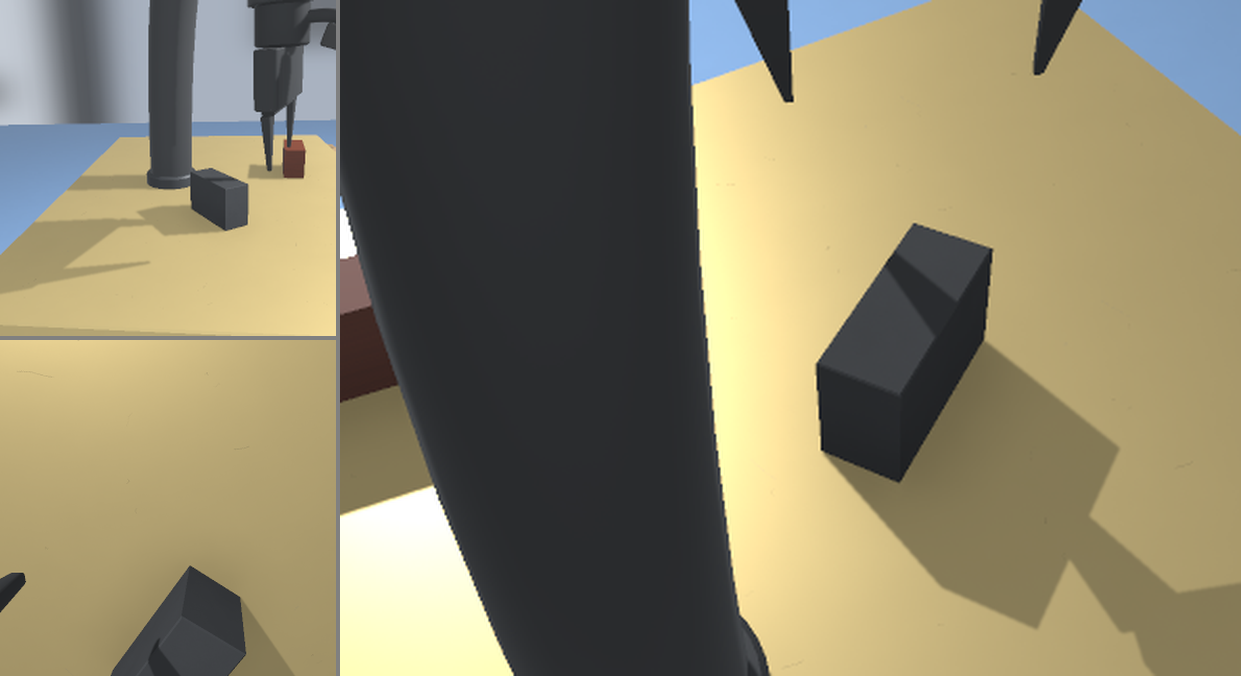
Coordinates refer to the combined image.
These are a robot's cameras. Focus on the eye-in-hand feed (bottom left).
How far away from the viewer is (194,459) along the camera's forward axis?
0.22 metres

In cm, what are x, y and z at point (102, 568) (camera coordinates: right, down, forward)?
(-3.8, 3.6, 24.7)

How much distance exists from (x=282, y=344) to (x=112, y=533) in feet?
0.45

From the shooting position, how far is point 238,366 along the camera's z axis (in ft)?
0.68

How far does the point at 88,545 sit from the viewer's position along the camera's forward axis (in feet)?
0.80

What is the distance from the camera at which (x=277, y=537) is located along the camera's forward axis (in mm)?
229

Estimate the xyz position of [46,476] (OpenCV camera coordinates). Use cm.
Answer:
(-6.5, -1.7, 23.6)

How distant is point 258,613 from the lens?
244 millimetres

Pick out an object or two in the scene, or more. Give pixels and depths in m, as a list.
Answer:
- box (182,646): 0.188 m

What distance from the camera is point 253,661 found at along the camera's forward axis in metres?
0.25

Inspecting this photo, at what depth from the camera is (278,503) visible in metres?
0.22

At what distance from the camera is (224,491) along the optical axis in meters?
0.23
